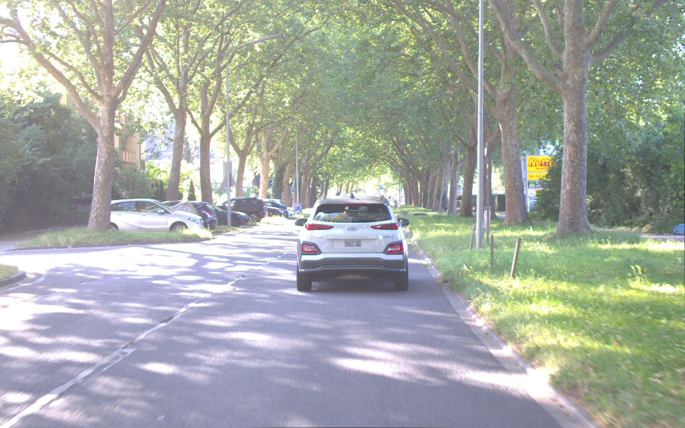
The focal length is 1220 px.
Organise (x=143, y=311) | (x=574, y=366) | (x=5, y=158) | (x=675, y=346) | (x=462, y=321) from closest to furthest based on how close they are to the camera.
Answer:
(x=574, y=366), (x=675, y=346), (x=462, y=321), (x=143, y=311), (x=5, y=158)

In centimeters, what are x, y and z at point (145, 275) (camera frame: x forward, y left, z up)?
(2309, 369, -124)

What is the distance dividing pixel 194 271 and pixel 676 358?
1570cm

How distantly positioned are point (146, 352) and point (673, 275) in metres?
9.93

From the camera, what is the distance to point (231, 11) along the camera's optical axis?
57767mm

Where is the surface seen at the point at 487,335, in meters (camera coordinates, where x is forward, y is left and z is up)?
(13.46, -1.62, -1.37)

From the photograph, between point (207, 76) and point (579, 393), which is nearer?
point (579, 393)

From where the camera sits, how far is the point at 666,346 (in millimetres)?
10797

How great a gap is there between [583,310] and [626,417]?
6016 millimetres

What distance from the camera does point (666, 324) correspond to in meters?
12.4

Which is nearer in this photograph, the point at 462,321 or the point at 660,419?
the point at 660,419

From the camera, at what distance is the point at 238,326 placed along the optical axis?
1411cm

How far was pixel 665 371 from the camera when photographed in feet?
30.7

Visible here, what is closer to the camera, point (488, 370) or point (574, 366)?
point (574, 366)

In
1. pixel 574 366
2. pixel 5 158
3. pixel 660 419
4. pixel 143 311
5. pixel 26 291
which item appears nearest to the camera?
pixel 660 419

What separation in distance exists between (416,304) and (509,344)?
15.1 ft

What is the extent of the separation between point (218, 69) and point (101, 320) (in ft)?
168

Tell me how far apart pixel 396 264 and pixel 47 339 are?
694cm

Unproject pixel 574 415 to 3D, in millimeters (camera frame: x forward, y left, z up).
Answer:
(8580, -1644, -1437)

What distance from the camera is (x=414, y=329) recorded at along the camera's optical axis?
13.8m

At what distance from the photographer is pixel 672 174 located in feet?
154

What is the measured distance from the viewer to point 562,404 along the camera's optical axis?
354 inches

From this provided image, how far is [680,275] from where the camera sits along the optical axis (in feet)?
62.6
